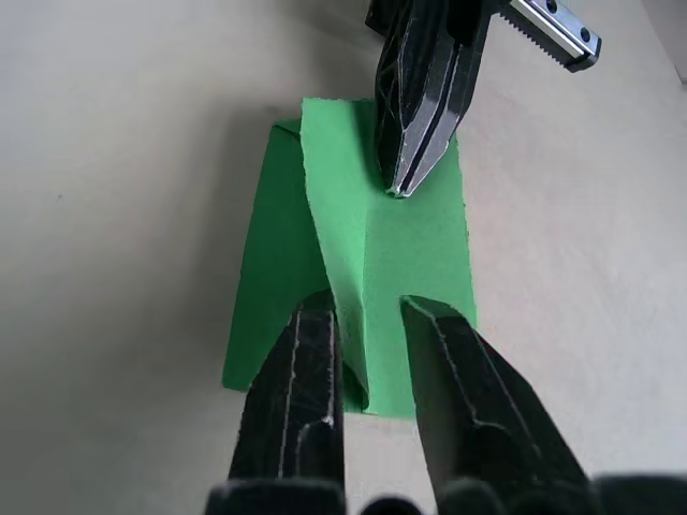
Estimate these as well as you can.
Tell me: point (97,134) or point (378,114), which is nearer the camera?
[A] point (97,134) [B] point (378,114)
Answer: A
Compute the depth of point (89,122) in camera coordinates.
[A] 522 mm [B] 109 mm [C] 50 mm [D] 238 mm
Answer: B
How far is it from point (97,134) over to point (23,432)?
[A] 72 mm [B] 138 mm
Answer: A
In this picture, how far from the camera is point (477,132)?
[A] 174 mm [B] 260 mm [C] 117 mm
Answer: A
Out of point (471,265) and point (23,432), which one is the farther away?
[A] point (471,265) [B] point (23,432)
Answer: A
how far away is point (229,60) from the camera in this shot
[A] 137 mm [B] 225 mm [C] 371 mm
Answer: A
